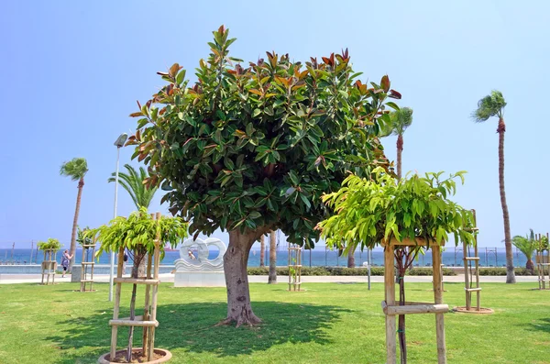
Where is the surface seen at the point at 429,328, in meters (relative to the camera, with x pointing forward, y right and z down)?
(8.51, 3.07, 2.91)

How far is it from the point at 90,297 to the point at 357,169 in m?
10.5

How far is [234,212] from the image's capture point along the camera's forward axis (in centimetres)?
768

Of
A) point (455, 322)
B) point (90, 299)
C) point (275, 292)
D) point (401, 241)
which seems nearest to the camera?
point (401, 241)

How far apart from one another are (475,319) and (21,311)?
11061mm

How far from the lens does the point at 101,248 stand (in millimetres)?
6324

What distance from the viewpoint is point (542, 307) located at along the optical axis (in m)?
11.8

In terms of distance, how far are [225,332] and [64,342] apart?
2.83 meters

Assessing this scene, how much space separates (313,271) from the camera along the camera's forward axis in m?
29.5

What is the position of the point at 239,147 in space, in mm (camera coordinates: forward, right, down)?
(7367, -607, -599)

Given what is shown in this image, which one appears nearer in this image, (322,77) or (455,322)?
(322,77)

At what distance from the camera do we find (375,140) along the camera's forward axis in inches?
368

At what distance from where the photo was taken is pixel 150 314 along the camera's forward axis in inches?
256

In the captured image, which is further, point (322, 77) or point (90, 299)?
point (90, 299)

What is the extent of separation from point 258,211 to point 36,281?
1949cm

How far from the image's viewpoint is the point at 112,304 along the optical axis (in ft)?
40.2

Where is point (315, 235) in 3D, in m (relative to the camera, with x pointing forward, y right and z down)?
(8.30, 0.79, 1.03)

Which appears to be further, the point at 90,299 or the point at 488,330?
the point at 90,299

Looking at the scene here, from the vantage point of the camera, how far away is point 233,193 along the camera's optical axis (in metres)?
7.57

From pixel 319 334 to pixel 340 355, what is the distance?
1.40 meters

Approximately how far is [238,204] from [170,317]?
162 inches

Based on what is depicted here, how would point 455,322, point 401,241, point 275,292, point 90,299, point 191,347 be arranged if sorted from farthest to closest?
1. point 275,292
2. point 90,299
3. point 455,322
4. point 191,347
5. point 401,241

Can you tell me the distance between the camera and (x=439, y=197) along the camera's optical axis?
3941 millimetres
